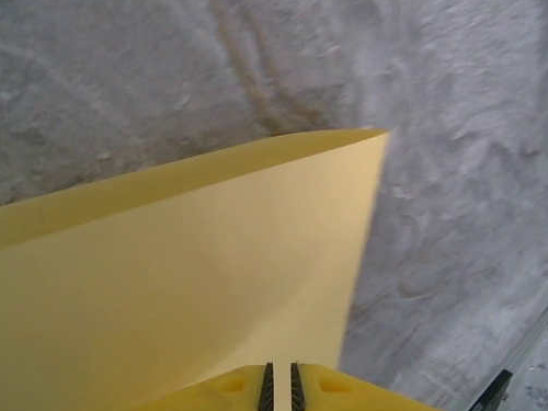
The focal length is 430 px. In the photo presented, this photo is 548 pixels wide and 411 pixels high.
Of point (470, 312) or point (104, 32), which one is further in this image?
point (470, 312)

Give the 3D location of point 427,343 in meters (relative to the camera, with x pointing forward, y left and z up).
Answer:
(0.235, -0.086, -0.077)

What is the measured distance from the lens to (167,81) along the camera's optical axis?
0.238 feet

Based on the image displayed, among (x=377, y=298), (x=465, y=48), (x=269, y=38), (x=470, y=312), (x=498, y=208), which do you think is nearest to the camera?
(x=269, y=38)

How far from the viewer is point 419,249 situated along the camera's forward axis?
17.4 centimetres

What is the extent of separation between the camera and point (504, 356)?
0.457 m

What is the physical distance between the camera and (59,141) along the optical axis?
0.064 meters

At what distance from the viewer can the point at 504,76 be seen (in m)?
0.168

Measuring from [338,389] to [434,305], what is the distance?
0.522ft

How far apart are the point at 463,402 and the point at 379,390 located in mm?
385

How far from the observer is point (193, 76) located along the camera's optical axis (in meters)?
0.076

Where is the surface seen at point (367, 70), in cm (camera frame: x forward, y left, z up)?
(10.8, -2.3, 3.3)

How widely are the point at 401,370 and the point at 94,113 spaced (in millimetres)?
208

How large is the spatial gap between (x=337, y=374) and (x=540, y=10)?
0.166 metres

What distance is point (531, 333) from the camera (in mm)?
532

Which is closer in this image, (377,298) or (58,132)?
(58,132)

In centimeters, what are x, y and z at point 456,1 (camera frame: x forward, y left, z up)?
(12.4, -5.2, 5.8)

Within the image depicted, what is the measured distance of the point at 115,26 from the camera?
2.52 inches

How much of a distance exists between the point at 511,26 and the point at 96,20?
0.149 metres

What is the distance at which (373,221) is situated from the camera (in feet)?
0.457

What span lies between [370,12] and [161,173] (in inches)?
2.48

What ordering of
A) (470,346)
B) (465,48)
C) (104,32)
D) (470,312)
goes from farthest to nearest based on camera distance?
(470,346), (470,312), (465,48), (104,32)

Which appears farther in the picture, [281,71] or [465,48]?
[465,48]
